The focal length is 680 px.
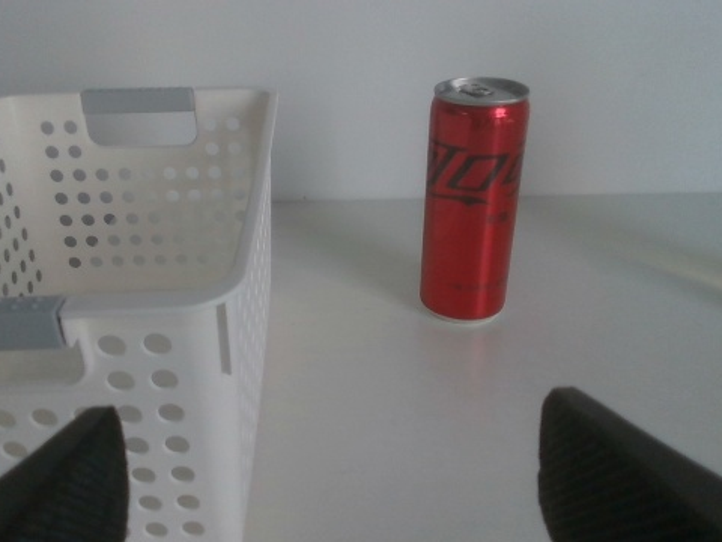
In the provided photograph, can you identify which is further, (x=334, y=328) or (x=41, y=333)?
(x=334, y=328)

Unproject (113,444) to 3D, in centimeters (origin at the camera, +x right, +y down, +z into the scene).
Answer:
(-4.0, 2.8, 10.8)

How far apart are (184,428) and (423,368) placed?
19.2cm

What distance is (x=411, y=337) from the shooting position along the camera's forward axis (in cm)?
43.8

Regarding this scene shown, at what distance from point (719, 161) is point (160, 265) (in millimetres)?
504

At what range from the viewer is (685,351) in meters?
0.42

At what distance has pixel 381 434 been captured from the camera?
0.35m

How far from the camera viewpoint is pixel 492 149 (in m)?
0.39

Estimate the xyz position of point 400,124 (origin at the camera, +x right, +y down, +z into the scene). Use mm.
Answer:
(36, -132, 616)

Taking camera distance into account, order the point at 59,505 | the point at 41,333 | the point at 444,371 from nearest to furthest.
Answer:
the point at 59,505
the point at 41,333
the point at 444,371

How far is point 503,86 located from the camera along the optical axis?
1.338 feet

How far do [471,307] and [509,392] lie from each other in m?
0.08

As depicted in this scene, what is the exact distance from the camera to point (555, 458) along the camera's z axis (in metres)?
0.11

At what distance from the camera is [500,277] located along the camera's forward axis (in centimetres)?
44.5

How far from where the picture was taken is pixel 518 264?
0.53 meters

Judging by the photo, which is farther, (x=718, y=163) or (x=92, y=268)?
(x=718, y=163)

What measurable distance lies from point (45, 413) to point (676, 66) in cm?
57.1

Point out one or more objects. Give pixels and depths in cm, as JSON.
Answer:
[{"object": "dustbin", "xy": [137, 226], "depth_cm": 47.4}, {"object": "red can", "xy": [473, 199], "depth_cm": 40.7}]
